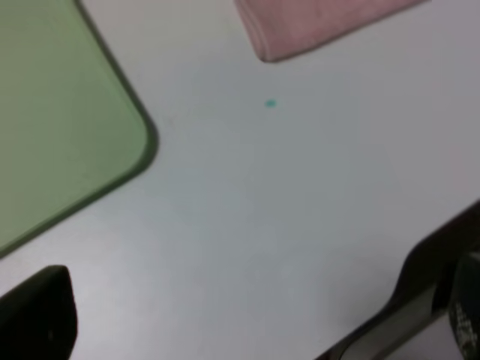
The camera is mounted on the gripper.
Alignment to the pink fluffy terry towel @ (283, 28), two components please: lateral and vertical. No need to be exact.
Right 0.03 m and up 0.04 m.
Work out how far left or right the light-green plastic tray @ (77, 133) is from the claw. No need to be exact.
Left 0.14 m.
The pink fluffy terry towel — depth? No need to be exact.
0.39 m.
